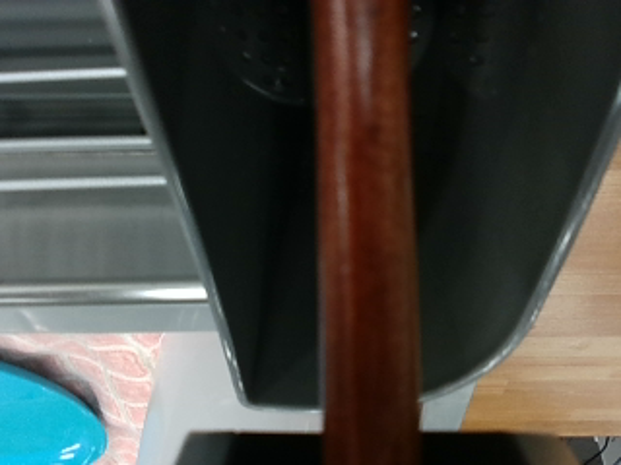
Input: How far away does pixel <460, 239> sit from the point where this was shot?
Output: 12.4 cm
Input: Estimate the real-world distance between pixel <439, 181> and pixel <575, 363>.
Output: 35.8 cm
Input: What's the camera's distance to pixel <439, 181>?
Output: 14.0 cm
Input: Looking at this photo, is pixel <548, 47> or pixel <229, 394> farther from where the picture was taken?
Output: Pixel <229, 394>
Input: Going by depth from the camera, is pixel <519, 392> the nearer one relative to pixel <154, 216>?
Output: Nope
